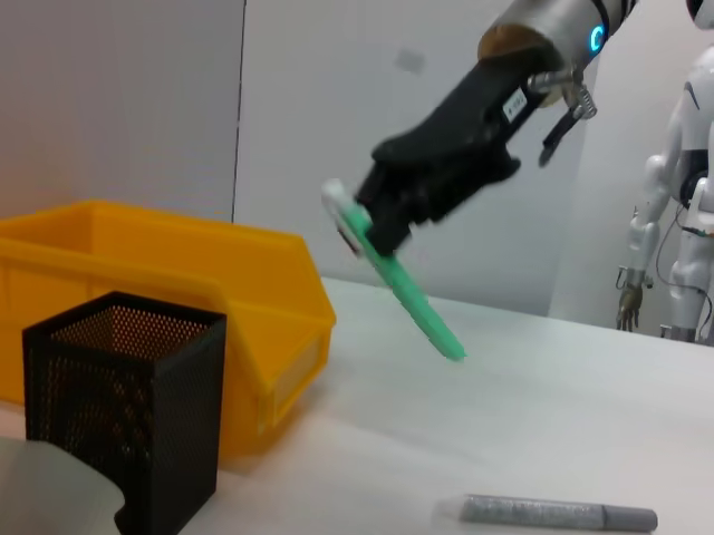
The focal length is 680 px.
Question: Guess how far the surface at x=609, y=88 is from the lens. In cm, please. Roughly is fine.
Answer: 245 cm

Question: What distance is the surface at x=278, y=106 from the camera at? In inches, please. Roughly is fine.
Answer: 32 in

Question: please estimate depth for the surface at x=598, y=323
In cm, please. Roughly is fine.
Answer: 262 cm

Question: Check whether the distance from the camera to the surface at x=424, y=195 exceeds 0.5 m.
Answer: no

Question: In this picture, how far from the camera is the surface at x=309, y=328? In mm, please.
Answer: 517 mm

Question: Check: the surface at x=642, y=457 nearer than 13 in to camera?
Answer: no

